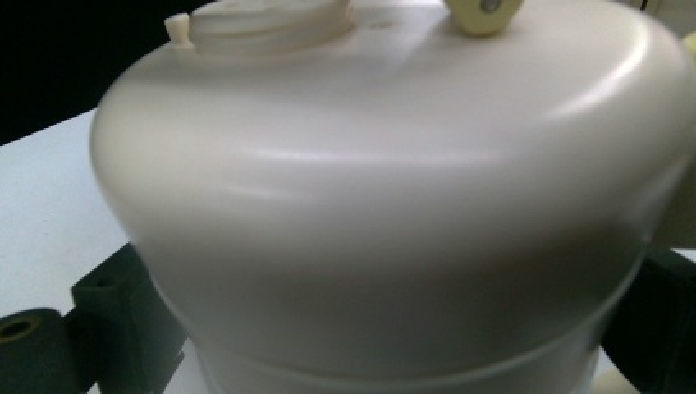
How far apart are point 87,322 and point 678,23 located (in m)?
1.435

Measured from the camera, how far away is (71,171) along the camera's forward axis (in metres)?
0.262

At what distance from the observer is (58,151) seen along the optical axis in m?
0.291

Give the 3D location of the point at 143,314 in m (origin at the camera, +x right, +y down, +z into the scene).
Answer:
(-0.038, 0.022, 0.067)

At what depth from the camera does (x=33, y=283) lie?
17.7 centimetres

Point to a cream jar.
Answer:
(394,204)

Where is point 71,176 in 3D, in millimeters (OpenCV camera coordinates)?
(-200, -16, 257)

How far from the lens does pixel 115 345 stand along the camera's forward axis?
65 millimetres

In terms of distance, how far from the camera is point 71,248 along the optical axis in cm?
19.5

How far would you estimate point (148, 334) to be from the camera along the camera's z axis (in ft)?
0.225

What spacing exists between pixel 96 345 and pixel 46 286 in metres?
0.150

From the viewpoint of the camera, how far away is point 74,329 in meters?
0.063

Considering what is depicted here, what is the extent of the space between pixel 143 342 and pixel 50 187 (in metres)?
0.249

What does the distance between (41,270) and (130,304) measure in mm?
170

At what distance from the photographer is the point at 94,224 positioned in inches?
8.25
